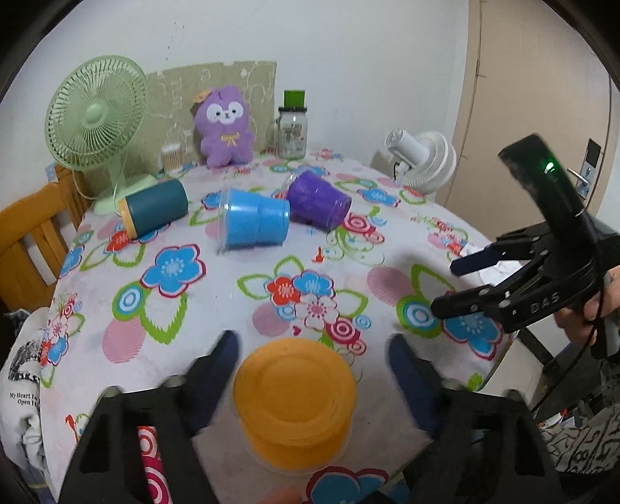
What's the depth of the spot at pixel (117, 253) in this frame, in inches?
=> roughly 10.4 in
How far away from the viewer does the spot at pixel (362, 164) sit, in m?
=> roughly 0.583 m
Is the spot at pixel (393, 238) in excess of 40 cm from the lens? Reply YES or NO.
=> NO
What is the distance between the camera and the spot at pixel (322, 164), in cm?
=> roughly 55.4 cm
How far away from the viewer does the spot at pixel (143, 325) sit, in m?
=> roughly 0.190 m
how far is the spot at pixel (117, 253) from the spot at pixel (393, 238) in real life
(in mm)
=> roughly 411 mm
